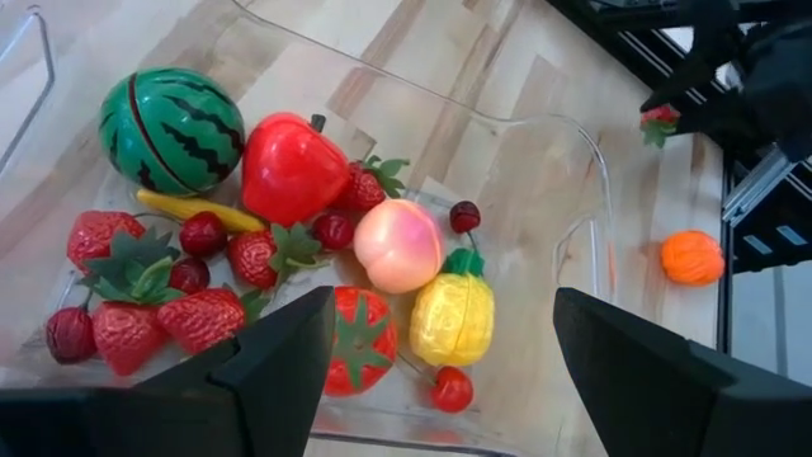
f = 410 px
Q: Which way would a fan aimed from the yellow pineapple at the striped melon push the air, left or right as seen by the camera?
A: left
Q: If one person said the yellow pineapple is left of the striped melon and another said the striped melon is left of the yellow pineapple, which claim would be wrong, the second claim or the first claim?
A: the first claim
